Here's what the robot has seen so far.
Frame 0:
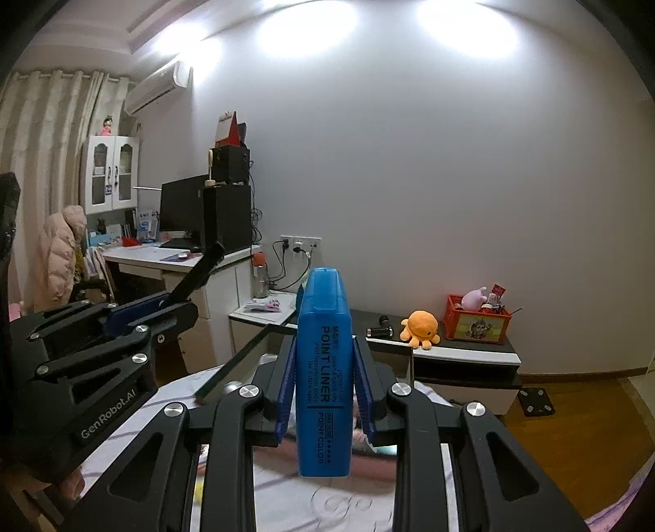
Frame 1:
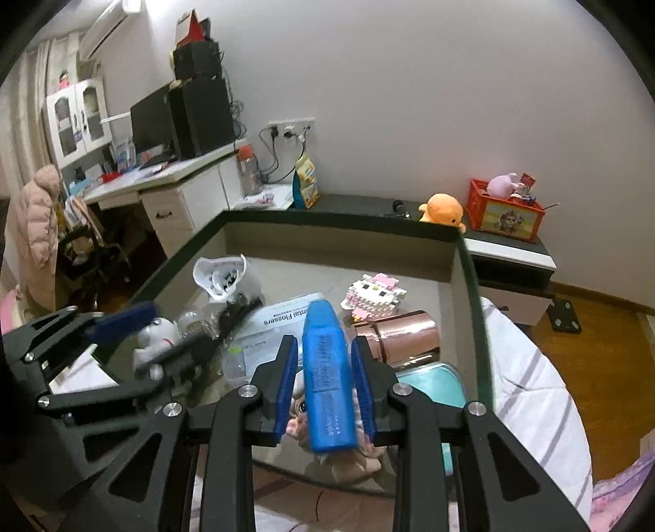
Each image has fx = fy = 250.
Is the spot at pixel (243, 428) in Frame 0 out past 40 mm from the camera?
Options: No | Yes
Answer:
Yes
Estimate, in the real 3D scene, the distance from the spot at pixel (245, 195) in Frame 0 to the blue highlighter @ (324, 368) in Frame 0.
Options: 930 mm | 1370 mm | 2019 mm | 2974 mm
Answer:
1370 mm
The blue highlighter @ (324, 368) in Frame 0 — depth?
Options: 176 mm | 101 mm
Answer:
101 mm
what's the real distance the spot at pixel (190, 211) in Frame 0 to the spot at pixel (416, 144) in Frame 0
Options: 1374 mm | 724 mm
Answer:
1374 mm
